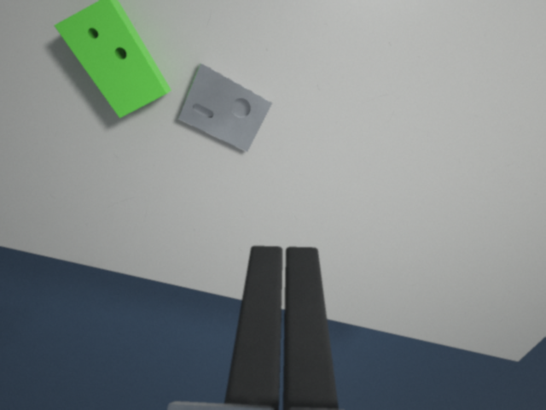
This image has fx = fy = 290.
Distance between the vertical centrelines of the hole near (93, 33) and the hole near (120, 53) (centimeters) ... 3 centimeters
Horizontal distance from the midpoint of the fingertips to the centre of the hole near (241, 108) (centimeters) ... 2 centimeters
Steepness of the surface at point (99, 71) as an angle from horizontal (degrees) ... 0 deg
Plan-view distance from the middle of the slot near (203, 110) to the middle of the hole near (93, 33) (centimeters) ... 12 centimeters
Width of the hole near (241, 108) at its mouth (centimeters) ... 2 centimeters
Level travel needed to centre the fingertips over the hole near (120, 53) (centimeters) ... 14 centimeters
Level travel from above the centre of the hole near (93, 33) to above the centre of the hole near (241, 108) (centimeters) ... 16 centimeters
